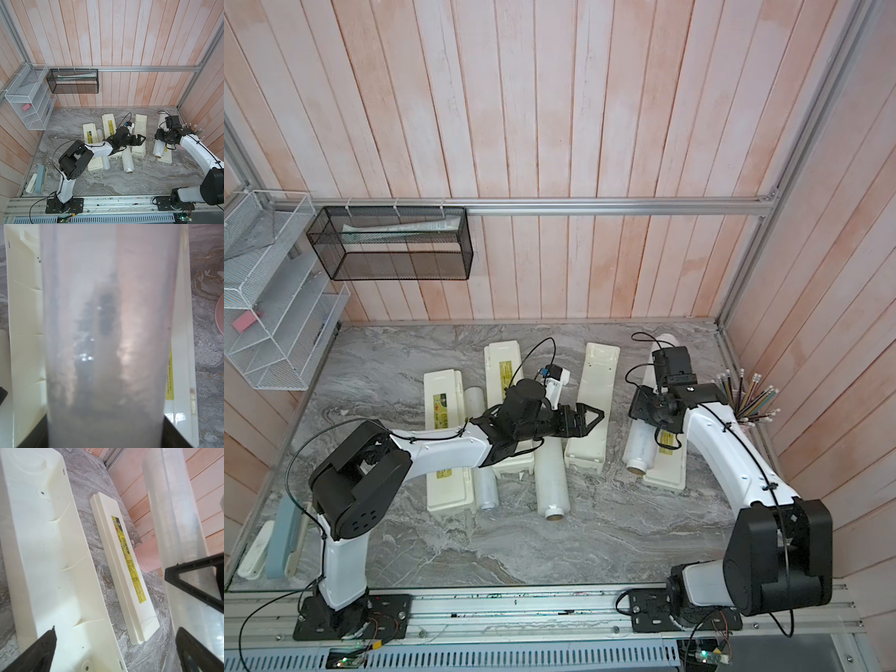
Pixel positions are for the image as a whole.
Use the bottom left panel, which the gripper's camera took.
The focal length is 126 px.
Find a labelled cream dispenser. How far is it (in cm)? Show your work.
Pixel: (125, 564)
Opposite edges: (104, 494), (147, 640)
Apparent span = sqrt((147 - 104)**2 + (640 - 494)**2) = 152 px
Physical span ~ 32.9 cm
Depth = focal length * physical span / apparent span = 126 * 32.9 / 152 = 27.3 cm
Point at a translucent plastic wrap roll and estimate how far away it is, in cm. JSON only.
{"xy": [177, 525], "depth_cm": 16.6}
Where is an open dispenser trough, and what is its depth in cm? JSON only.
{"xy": [40, 535], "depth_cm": 19.9}
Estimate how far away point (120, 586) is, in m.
0.271
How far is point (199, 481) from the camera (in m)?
0.404
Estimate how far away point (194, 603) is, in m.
0.144
